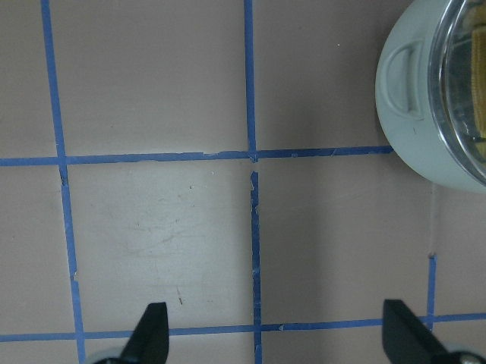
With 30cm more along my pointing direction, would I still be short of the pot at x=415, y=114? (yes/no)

no

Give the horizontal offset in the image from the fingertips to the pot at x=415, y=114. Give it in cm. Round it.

14cm to the right

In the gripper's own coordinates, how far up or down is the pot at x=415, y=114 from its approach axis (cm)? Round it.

10cm up

